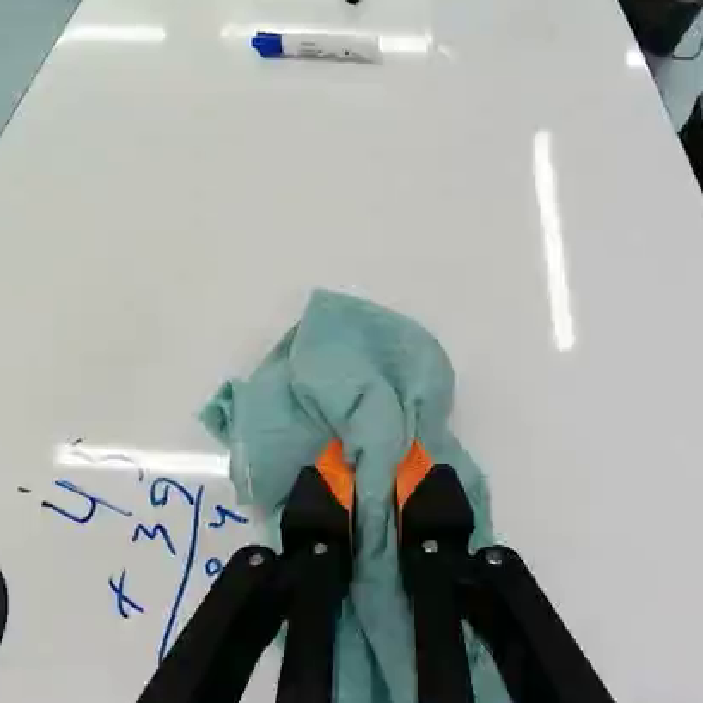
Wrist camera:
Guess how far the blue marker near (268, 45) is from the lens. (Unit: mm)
385 millimeters
